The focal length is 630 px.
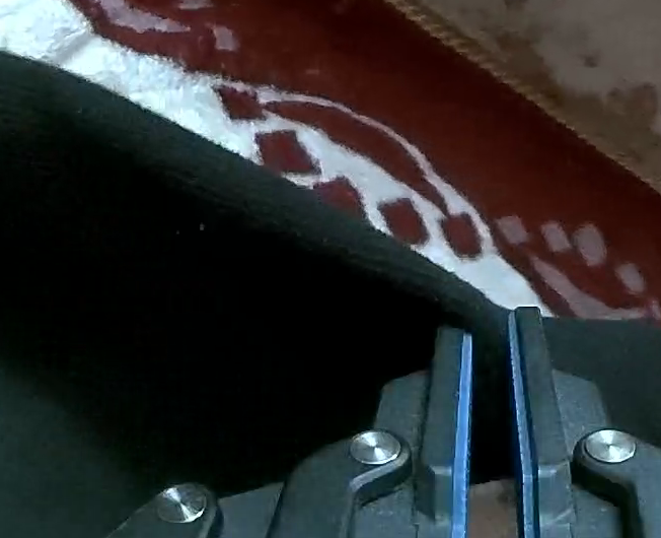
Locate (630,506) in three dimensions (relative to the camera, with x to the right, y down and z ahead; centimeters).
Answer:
(3.5, 3.0, 6.6)

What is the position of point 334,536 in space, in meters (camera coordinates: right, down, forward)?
(-0.001, 0.031, 0.069)

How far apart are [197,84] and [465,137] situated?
0.138 m

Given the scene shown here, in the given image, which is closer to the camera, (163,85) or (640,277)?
(163,85)

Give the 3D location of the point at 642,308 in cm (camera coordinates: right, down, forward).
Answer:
(16.8, 2.5, 31.0)

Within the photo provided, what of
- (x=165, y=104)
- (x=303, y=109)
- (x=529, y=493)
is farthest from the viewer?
(x=303, y=109)

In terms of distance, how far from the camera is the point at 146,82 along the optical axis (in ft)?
0.762

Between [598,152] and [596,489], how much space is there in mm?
321

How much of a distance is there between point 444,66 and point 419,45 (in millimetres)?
18

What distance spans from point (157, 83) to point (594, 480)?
21.6cm

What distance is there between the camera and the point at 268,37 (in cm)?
27.3

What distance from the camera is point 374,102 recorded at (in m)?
0.288

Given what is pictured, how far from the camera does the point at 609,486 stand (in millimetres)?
71

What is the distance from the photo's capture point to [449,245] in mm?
272

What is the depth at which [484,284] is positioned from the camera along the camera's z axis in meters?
0.272

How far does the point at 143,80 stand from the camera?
0.232 meters

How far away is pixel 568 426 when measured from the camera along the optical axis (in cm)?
8.5

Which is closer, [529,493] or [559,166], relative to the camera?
[529,493]

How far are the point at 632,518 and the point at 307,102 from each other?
235mm

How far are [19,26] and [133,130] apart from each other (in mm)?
125

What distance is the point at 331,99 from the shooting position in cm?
27.6

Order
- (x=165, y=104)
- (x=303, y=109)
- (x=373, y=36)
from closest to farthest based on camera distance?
(x=165, y=104), (x=303, y=109), (x=373, y=36)

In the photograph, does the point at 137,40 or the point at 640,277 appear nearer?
the point at 137,40
